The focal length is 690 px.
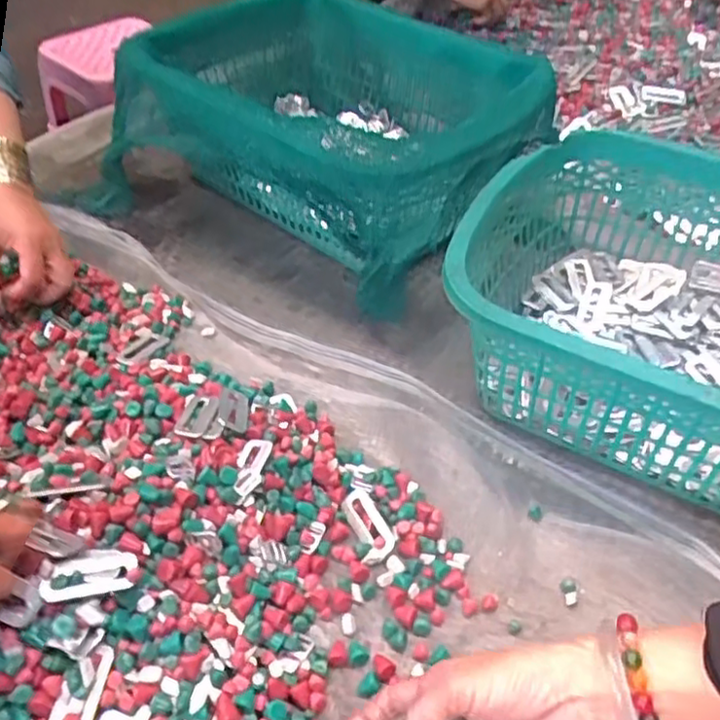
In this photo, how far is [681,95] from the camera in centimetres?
106.3

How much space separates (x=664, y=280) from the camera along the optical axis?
29.20 inches

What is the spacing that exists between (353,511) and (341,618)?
86 mm

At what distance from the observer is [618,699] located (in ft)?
1.131

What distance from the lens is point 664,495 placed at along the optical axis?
59.0cm

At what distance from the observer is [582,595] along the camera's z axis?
521mm

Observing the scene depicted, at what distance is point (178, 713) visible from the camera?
433 mm

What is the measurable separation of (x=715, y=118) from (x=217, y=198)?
2.536 ft

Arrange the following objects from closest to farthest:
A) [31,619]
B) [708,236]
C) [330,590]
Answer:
1. [31,619]
2. [330,590]
3. [708,236]

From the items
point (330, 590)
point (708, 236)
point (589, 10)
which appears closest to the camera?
point (330, 590)

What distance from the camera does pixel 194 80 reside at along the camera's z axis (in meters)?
0.682

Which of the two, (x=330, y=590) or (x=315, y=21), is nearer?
(x=330, y=590)

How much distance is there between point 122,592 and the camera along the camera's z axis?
0.452 m

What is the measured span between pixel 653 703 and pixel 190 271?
0.595 m

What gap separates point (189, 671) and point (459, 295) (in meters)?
0.324

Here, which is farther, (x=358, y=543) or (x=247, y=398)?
(x=247, y=398)

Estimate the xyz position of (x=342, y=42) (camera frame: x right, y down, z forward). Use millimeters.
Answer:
(-21, -391, 852)

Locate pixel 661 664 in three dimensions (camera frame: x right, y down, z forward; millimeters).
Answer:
(150, 151, 337)

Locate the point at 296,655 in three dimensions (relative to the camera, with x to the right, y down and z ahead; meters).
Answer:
(-0.045, 0.207, 0.476)

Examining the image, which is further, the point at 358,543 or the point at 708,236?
the point at 708,236

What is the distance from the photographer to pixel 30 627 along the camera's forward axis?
1.391 feet

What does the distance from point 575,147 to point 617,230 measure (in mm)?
187

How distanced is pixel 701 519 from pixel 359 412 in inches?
12.15
